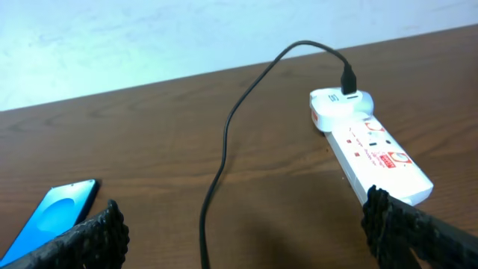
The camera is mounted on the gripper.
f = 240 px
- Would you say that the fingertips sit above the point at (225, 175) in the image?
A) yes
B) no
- B
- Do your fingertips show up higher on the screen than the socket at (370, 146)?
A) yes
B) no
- B
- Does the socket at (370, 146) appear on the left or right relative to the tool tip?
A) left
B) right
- B
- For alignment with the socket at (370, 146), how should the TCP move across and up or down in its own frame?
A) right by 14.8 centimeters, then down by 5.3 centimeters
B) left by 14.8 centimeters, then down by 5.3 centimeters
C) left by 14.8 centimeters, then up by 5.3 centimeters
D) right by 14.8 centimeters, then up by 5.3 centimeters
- A
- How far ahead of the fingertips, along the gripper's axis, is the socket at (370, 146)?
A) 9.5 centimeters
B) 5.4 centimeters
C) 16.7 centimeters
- C
